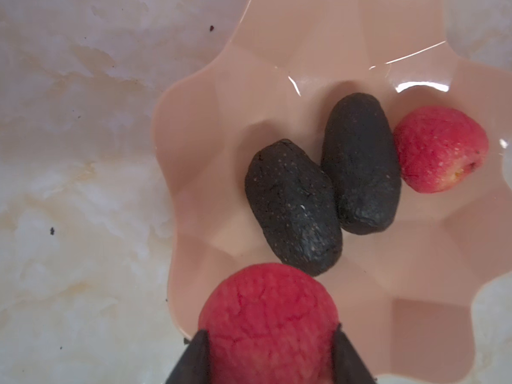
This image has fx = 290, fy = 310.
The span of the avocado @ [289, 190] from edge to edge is 51 mm.
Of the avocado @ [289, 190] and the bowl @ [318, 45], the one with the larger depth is the bowl.
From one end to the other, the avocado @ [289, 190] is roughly 81 mm.
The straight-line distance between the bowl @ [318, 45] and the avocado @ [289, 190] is 98 mm.
